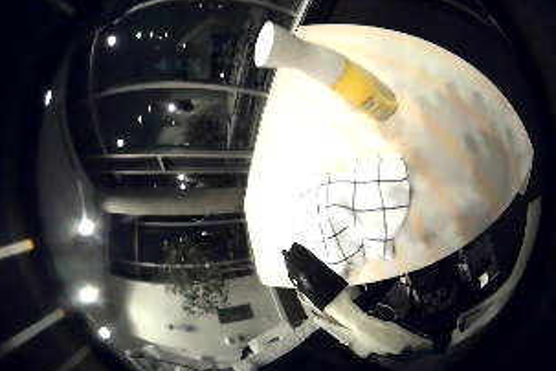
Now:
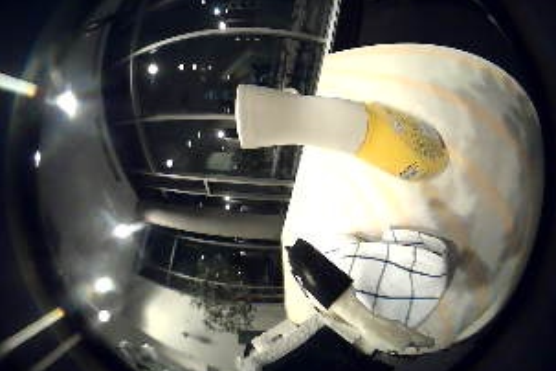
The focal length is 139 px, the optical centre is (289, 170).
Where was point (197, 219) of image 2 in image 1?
[155, 201]
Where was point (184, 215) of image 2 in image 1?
[141, 199]
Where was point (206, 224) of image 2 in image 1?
[165, 206]
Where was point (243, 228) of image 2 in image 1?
[202, 204]
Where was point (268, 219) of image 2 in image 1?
[227, 192]
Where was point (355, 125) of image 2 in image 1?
[336, 64]
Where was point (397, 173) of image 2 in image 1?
[360, 102]
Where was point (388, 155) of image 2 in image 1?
[355, 87]
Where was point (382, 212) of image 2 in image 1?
[345, 151]
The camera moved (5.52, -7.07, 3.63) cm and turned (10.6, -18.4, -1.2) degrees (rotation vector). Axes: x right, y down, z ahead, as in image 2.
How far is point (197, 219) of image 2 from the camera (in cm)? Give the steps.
Match in image 1: (155, 201)
Lens distortion: too large to triangulate
Depth by eye ≈ 247.1 cm
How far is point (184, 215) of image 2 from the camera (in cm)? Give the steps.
Match in image 1: (141, 199)
Lens distortion: too large to triangulate
Depth by eye ≈ 243.2 cm
